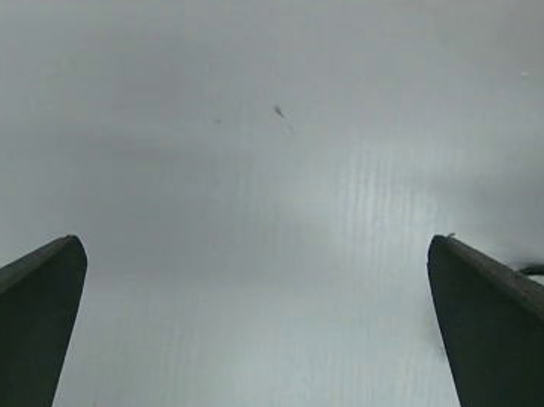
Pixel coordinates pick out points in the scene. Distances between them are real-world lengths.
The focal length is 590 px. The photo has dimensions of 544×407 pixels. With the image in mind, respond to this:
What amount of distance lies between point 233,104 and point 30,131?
112 mm

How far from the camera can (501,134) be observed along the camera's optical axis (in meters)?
0.321

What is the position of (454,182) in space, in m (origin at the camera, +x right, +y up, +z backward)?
(0.100, 0.012, -0.323)

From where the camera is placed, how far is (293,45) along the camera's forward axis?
315 millimetres

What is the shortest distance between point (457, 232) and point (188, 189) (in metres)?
0.149

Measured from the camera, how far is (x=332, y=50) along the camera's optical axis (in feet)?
1.036

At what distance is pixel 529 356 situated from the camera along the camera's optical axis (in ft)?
0.317

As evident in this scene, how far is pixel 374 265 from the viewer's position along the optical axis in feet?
1.070

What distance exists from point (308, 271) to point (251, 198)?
5.0 cm

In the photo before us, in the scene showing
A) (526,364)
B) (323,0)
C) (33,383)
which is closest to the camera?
(526,364)

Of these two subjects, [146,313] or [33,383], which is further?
[146,313]

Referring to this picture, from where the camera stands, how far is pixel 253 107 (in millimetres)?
318

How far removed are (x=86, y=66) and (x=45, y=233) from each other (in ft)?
0.308

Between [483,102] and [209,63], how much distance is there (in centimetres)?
15.0

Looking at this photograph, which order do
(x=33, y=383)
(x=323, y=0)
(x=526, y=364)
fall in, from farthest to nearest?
(x=323, y=0) → (x=33, y=383) → (x=526, y=364)

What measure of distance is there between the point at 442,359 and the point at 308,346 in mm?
75

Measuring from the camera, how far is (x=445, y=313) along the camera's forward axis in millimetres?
141

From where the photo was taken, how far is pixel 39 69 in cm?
31.5

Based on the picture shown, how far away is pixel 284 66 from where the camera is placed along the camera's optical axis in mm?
316

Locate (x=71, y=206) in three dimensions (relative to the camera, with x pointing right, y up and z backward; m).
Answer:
(-0.110, -0.001, -0.321)

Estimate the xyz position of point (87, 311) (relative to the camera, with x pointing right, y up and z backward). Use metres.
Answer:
(-0.102, -0.060, -0.326)

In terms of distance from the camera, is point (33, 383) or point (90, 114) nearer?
point (33, 383)
